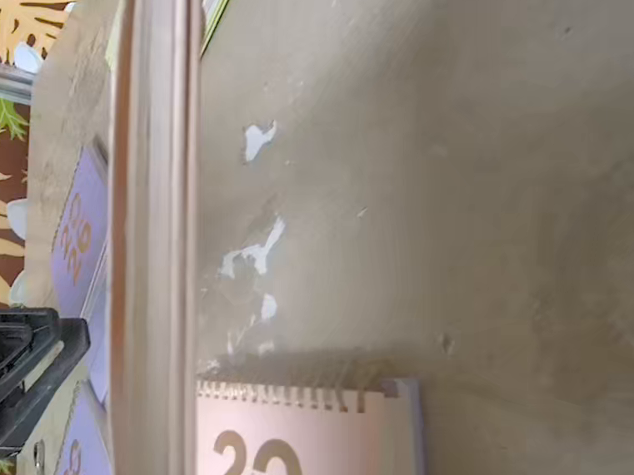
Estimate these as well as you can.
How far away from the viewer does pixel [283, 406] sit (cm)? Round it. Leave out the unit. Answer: 27
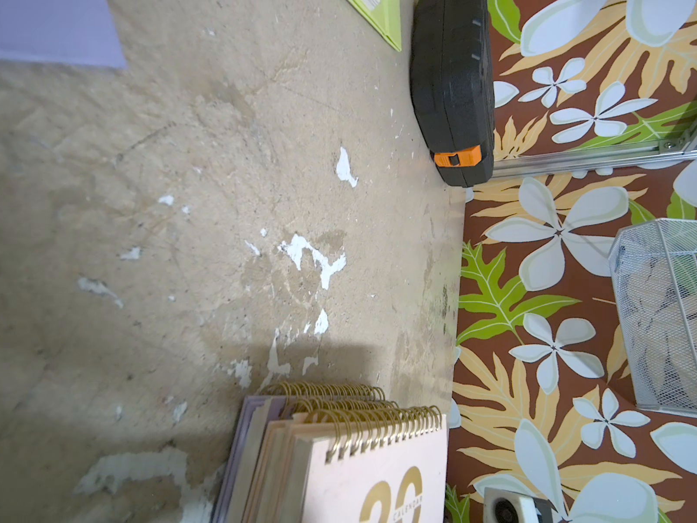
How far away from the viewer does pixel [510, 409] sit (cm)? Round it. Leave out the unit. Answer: 62
